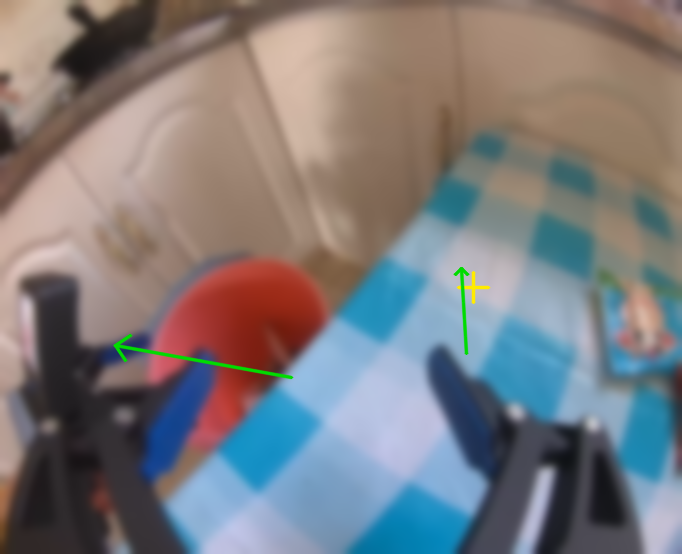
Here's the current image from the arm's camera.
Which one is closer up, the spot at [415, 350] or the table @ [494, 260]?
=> the spot at [415, 350]
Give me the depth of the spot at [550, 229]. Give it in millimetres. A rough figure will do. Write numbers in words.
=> two hundred millimetres
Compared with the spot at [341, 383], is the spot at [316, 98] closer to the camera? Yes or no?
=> no
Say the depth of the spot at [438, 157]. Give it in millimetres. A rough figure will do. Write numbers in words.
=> four hundred twenty-three millimetres
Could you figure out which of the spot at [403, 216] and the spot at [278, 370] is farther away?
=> the spot at [403, 216]
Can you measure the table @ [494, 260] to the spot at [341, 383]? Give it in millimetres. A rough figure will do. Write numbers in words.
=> one hundred thirty-three millimetres
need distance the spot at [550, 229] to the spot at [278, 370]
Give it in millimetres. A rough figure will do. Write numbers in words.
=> three hundred ninety-nine millimetres
